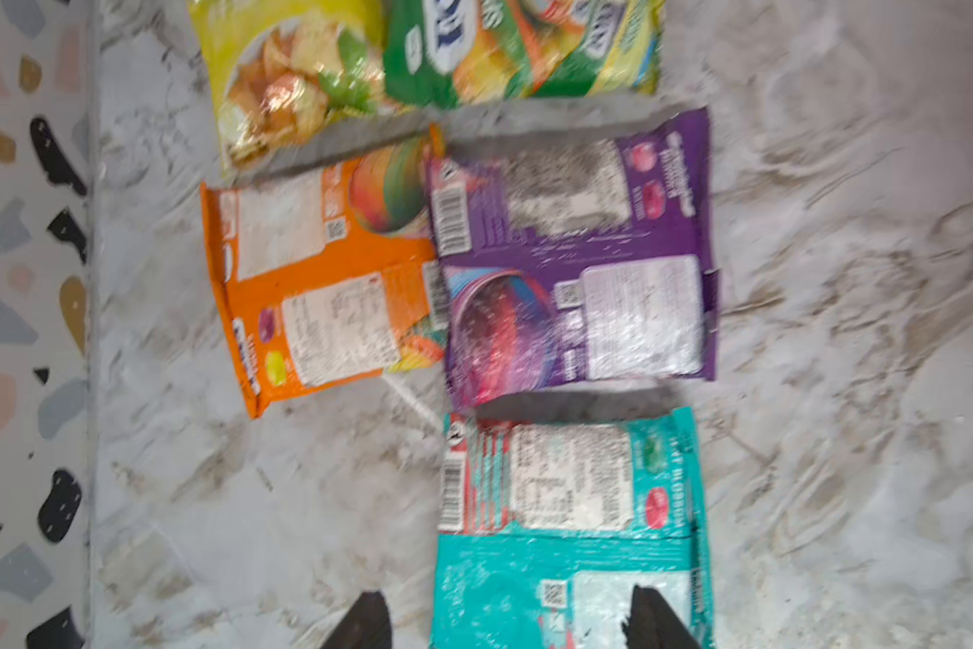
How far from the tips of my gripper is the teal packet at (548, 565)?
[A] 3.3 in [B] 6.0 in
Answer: [B]
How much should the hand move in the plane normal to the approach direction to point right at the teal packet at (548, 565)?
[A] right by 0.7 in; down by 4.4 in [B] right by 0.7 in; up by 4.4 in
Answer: [A]
